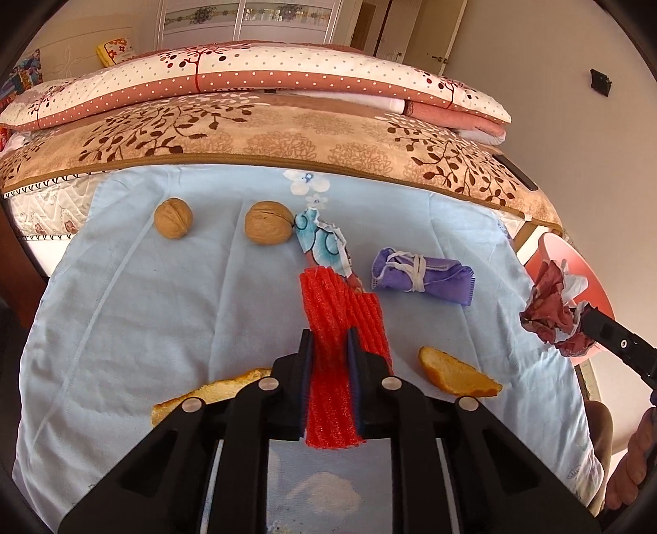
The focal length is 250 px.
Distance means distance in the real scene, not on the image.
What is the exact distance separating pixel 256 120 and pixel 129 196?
0.834ft

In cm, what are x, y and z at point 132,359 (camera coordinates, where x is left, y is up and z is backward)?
(12.4, -5.5, -11.6)

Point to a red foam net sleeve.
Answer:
(333,370)

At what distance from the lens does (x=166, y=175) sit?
0.213 meters

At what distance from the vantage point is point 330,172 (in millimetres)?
366

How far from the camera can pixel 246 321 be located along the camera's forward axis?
0.508 ft

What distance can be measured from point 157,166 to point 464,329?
1.131 feet

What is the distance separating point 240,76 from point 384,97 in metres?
0.341

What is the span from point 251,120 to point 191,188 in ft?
0.692

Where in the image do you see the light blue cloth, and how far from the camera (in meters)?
(164, 296), 0.150 meters

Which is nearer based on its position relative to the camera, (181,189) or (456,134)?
(181,189)

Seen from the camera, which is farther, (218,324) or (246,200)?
(246,200)

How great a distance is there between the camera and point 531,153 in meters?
1.100

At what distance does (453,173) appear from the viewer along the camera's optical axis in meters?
0.403

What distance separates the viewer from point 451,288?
0.639 ft

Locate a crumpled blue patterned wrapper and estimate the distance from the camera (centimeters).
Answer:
(325, 242), 17.9 centimeters

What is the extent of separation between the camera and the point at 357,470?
10.7 centimetres

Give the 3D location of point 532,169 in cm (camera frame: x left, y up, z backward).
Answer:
(-128.9, 64.3, -111.8)

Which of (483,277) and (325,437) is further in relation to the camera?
(483,277)

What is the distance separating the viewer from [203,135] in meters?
0.307
